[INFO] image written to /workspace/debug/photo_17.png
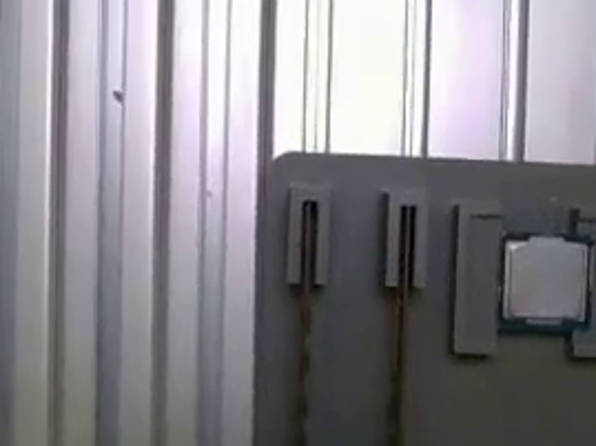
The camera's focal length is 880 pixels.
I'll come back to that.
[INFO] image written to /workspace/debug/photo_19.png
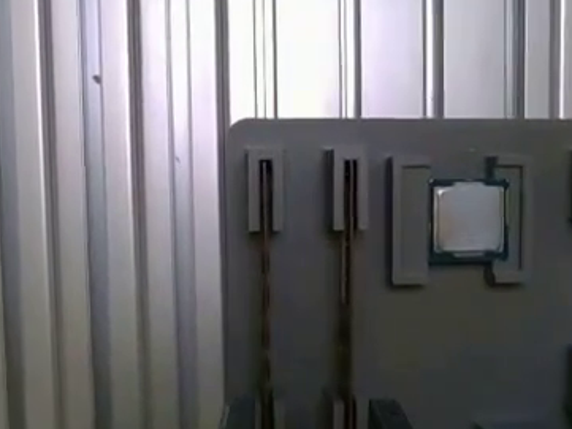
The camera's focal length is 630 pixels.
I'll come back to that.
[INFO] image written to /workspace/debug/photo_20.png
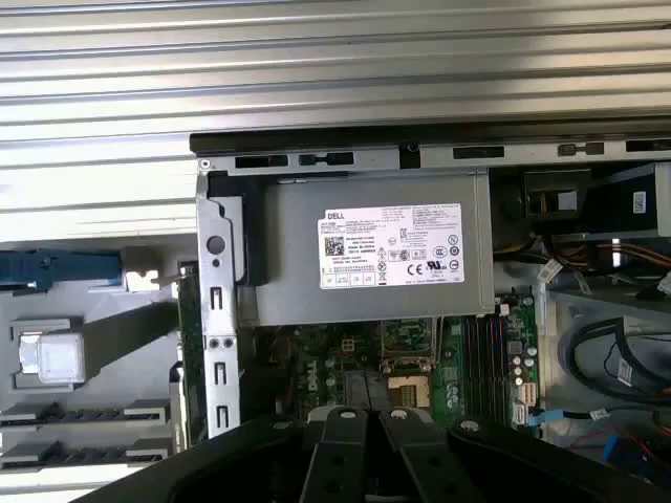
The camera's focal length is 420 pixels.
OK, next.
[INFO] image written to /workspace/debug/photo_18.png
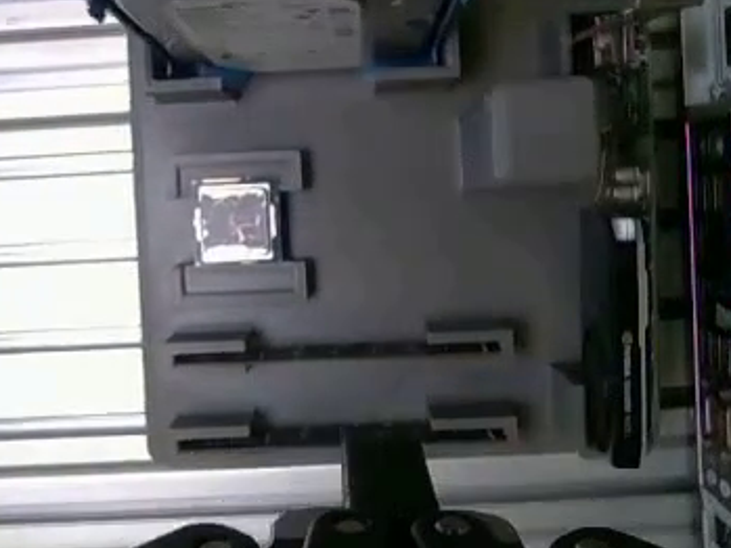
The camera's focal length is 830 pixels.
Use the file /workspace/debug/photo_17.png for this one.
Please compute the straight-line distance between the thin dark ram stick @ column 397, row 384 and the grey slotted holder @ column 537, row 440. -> 6.1 cm
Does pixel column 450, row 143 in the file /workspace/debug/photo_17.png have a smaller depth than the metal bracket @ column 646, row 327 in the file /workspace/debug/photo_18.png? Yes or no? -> No
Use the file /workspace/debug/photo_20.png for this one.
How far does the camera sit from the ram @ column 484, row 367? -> 36.5 cm
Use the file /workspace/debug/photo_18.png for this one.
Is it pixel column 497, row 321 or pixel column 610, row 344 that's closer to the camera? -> Pixel column 610, row 344
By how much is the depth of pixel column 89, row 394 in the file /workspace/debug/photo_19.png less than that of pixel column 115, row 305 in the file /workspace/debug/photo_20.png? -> 8.3 cm
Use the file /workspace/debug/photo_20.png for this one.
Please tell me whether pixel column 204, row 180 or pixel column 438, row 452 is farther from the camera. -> Pixel column 204, row 180
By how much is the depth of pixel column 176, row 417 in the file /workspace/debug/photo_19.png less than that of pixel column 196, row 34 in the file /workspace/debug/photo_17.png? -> 5.5 cm
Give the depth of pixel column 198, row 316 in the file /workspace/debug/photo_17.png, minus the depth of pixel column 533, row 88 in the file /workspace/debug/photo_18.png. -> 12.4 cm
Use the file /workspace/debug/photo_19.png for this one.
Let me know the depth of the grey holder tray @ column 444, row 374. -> 29.2 cm
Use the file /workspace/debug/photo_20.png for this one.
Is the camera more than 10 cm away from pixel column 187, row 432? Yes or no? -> Yes
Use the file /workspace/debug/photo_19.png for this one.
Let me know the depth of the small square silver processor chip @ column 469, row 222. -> 27.8 cm
